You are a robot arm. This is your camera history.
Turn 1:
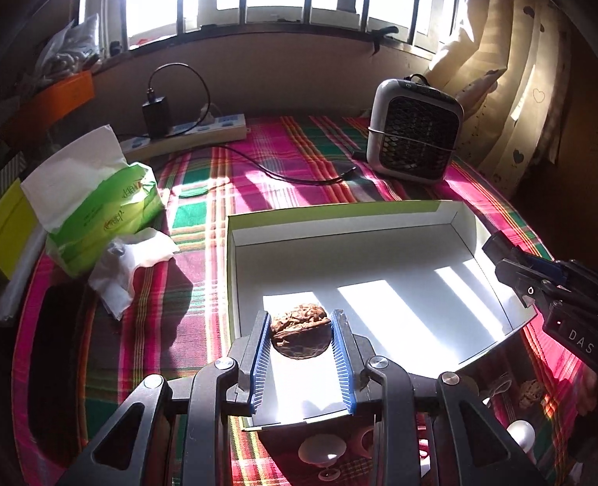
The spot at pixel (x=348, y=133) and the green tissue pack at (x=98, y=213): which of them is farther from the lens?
spot at pixel (x=348, y=133)

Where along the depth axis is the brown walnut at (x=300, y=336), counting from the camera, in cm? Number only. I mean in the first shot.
9.9

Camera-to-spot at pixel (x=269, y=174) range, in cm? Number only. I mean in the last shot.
28.1

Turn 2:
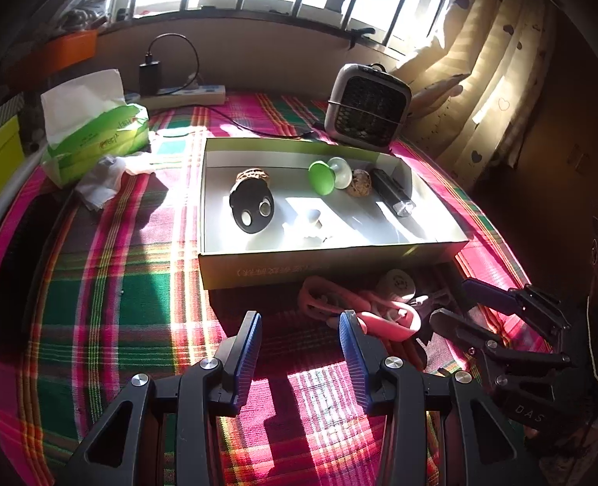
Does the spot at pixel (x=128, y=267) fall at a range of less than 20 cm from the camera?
Yes.

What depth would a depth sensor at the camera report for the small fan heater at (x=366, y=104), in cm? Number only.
29.8

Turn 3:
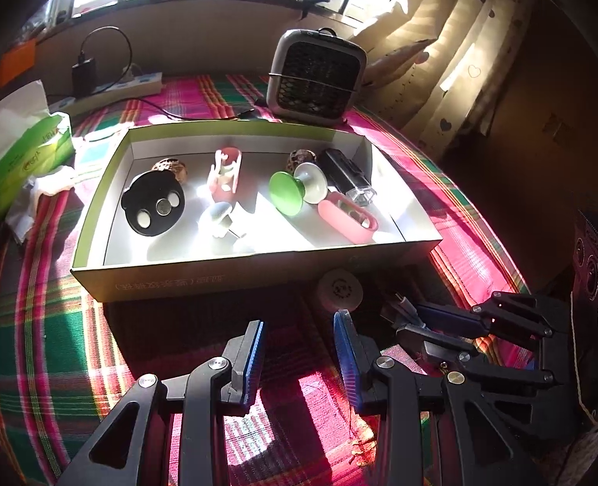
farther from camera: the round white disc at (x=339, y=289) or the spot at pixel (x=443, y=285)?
spot at pixel (x=443, y=285)

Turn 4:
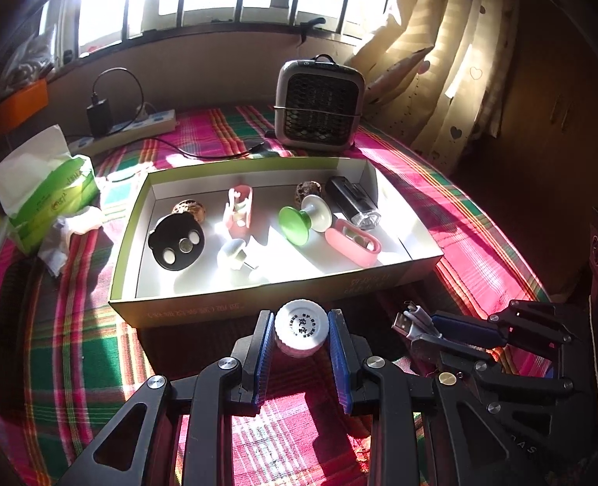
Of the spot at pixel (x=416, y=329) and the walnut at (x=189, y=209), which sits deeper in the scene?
walnut at (x=189, y=209)

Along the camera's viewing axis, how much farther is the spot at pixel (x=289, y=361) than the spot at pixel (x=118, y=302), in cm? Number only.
3.1

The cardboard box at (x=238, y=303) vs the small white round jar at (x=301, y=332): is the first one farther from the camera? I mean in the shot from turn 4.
Yes.

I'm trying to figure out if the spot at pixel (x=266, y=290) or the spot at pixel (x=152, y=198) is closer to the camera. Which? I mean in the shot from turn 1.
spot at pixel (x=266, y=290)

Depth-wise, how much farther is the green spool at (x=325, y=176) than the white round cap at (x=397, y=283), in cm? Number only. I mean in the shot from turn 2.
5.9

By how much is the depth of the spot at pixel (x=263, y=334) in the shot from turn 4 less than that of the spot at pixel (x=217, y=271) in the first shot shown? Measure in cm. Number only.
8.7

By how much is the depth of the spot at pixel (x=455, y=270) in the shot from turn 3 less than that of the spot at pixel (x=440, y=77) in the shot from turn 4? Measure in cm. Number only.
31.2

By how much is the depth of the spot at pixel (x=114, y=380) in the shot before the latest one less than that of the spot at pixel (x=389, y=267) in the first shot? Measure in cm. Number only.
11.2

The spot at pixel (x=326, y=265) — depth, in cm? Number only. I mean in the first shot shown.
19.0

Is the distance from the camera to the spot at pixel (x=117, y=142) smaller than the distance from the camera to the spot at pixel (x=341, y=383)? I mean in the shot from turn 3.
No.

